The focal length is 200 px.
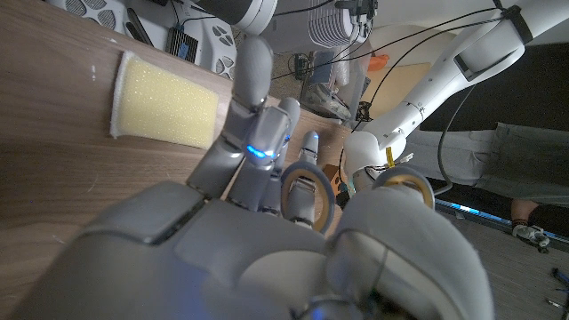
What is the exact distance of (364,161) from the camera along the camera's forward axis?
1.231ft

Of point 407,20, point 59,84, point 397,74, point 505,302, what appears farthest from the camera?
point 397,74

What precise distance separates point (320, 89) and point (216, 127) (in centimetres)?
136.2

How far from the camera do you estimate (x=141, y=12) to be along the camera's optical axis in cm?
61.6

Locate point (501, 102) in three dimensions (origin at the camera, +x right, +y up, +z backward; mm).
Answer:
(1578, 439, -1466)

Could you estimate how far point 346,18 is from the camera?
0.87 m

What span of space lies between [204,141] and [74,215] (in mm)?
147

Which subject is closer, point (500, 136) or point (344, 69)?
point (500, 136)

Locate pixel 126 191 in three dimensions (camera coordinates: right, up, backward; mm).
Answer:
(-188, -27, -229)

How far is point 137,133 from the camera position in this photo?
0.21m

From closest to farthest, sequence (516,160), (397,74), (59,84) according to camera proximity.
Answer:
(59,84) → (516,160) → (397,74)

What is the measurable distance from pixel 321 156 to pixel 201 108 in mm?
321

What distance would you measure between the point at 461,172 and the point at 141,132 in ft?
5.18

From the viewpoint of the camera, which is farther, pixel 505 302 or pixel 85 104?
pixel 505 302

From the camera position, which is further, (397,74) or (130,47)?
(397,74)

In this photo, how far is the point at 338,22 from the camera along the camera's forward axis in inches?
34.86

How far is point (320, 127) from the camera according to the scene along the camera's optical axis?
0.48 metres

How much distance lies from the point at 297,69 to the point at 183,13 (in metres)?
0.90

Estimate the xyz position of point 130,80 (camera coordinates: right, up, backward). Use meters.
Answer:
(-0.160, 0.080, -0.199)

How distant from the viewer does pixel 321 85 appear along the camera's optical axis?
1507 mm

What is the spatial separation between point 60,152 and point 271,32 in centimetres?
118.1

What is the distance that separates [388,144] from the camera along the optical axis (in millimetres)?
395

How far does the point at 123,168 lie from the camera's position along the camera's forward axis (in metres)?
0.22
